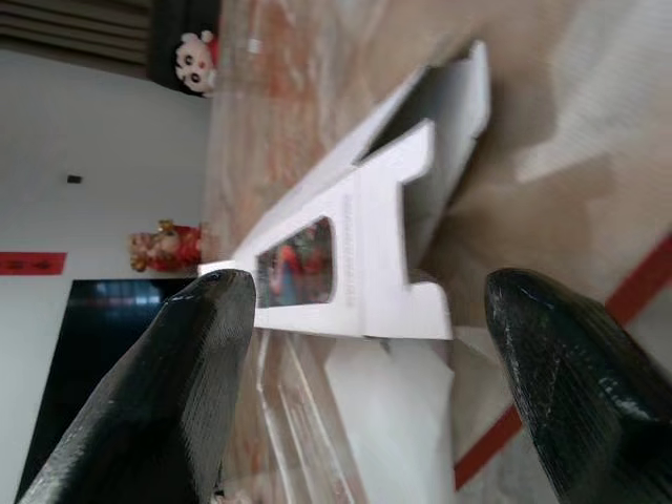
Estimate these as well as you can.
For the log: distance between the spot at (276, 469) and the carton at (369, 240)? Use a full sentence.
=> The real-world distance between the spot at (276, 469) and the carton at (369, 240) is approximately 29 centimeters.
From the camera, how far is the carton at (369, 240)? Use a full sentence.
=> Measured from the camera, the carton at (369, 240) is 13 centimeters away.
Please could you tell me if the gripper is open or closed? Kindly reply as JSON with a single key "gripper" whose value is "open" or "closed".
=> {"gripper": "open"}
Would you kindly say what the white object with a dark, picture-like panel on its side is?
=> An open box
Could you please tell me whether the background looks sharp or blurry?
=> Blurry
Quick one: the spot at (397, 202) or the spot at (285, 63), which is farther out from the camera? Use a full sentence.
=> Ranking the spot at (285, 63) and the spot at (397, 202) by depth, the farther comes out as the spot at (285, 63).
